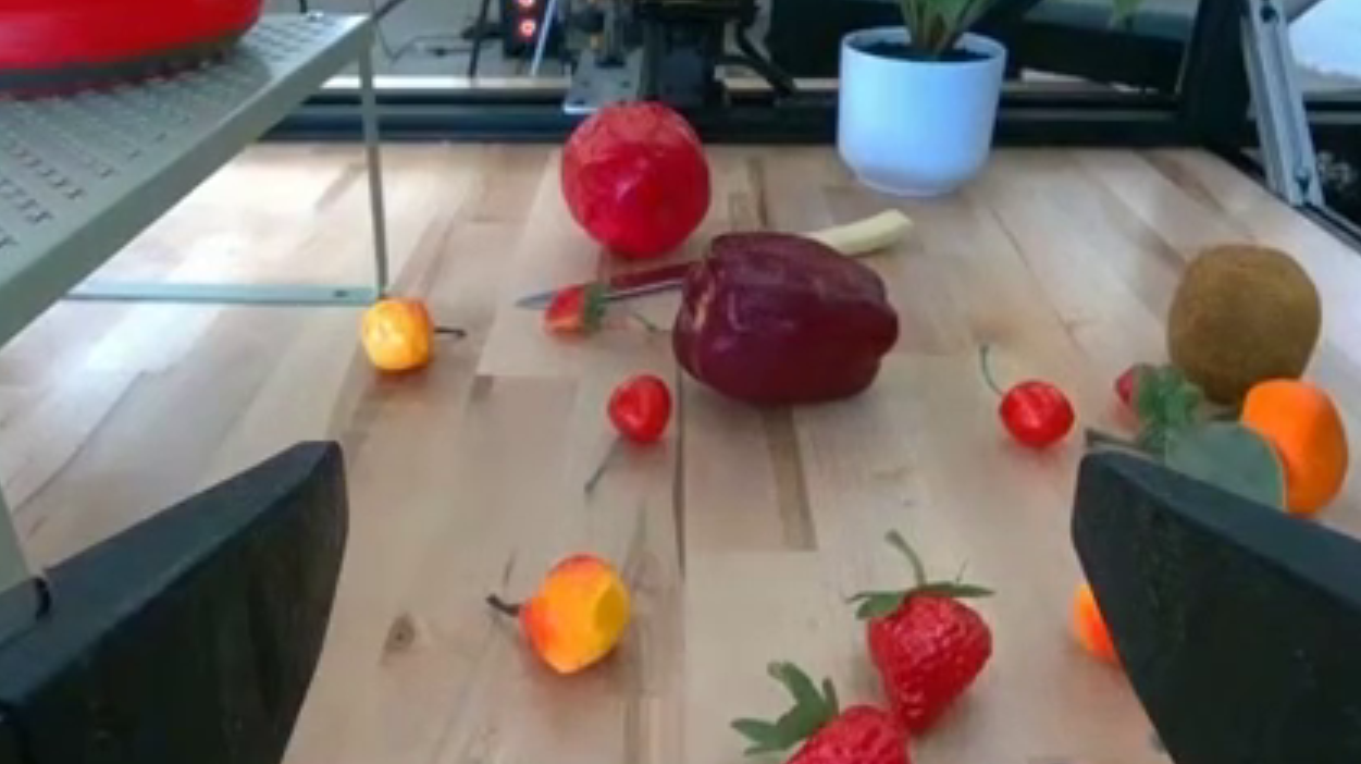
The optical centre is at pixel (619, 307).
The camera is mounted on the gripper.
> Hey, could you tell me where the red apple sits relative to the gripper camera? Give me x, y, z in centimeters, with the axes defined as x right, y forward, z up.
[0.8, 53.2, 6.4]
